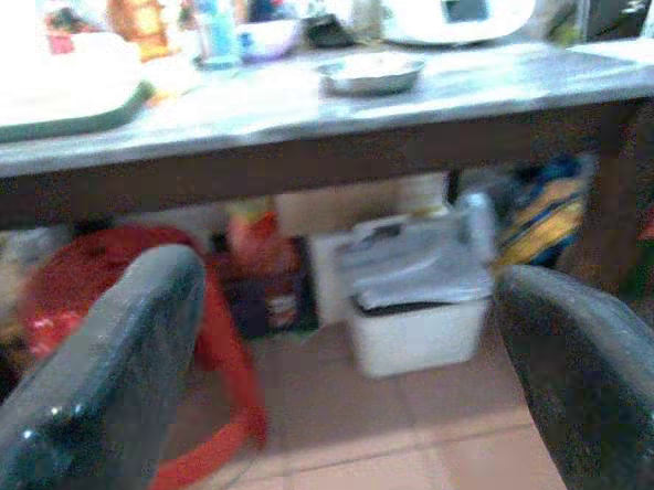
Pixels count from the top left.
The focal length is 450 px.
Input: Give the depth of the spot at 380,342 relative to the camera.
[A] 102 cm
[B] 63 cm
Output: [A] 102 cm
Input: Can you tell how far the spot at 240,246 is from the camera?
[A] 67 cm
[B] 40 cm
[C] 24 cm
[D] 113 cm
Output: [D] 113 cm
Input: Determine whether the spot at 476,86 or the spot at 315,479 is closer to the camera.
[A] the spot at 315,479
[B] the spot at 476,86
Output: [B] the spot at 476,86
Input: Let me know the depth of the spot at 475,330.
[A] 68 cm
[B] 160 cm
[C] 45 cm
[D] 105 cm
Output: [D] 105 cm
